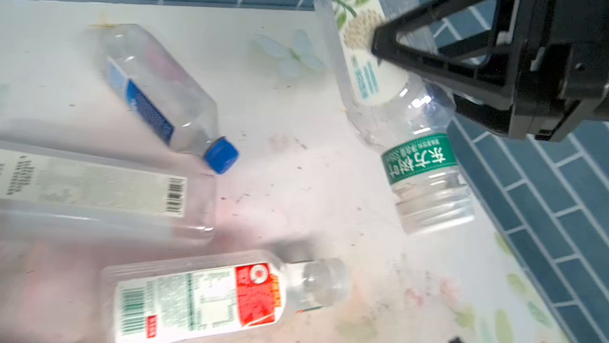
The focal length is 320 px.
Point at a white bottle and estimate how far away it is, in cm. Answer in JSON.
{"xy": [149, 79], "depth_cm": 30.7}
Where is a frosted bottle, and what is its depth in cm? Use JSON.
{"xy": [0, 186], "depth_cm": 21.2}
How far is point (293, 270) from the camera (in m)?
0.282
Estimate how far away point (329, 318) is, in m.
0.329
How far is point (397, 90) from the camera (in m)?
0.184
